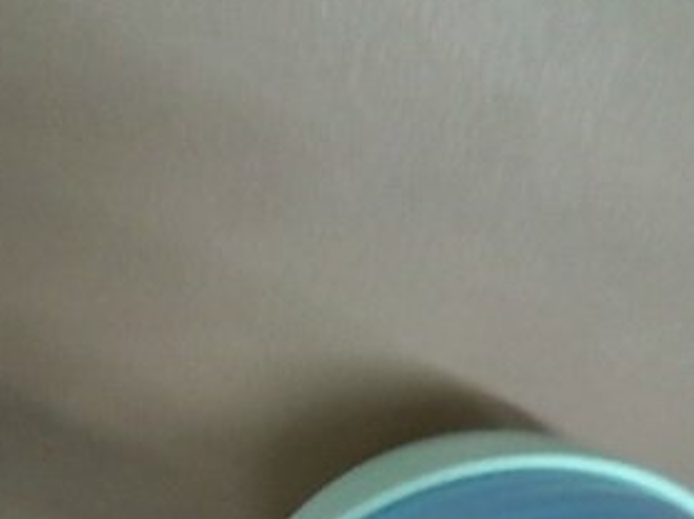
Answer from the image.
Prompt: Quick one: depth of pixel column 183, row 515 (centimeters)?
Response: 23.7 centimeters

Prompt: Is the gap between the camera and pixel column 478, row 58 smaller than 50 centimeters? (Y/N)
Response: Y

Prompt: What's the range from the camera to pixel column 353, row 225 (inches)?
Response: 8.9 inches

